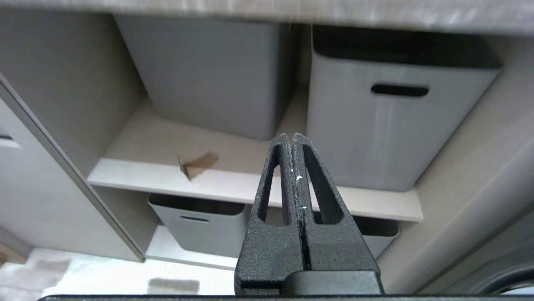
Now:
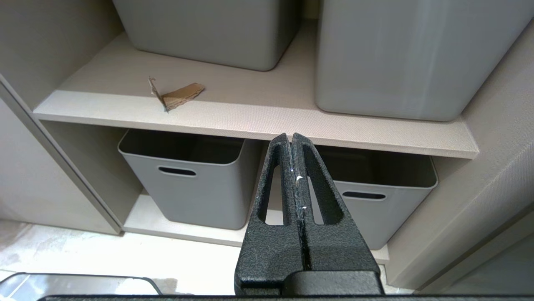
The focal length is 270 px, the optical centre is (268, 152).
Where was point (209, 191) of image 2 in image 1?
[219, 231]
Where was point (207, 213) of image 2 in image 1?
[216, 245]
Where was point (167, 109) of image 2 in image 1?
[189, 178]
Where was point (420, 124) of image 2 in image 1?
[382, 193]
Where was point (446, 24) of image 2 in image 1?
[391, 140]
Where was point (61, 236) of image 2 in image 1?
[91, 261]
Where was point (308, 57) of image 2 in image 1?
[299, 125]
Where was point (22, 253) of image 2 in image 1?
[61, 276]
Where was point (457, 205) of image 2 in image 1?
[412, 251]
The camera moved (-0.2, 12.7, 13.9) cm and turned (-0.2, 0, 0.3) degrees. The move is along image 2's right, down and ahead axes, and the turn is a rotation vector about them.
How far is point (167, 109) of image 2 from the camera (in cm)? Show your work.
Same point in image 1: (189, 178)
Lens distortion: small
Without the rotation = (189, 178) rotated by (0.2, 0, -0.3) degrees = (189, 177)
Disparity in y = 177 - 109 = 68 px
Pixels from centre = 177 - 152 = 25 px
Depth = (focal length · move down - pixels from centre · move ahead) / disparity = (270 · 12.7 - 25 · 13.9) / 68 = (3429 - 347.5) / 68 = 3081.5 / 68 = 45.3 cm
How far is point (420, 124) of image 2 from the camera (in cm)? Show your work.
Same point in image 1: (382, 193)
Lens distortion: small
Without the rotation = (382, 193) rotated by (0.2, 0, -0.3) degrees = (382, 191)
Disparity in y = 191 - 124 = 67 px
Pixels from centre = 191 - 152 = 39 px
Depth = (focal length · move down - pixels from centre · move ahead) / disparity = (270 · 12.7 - 39 · 13.9) / 67 = (3429 - 542.1) / 67 = 2886.9 / 67 = 43.1 cm
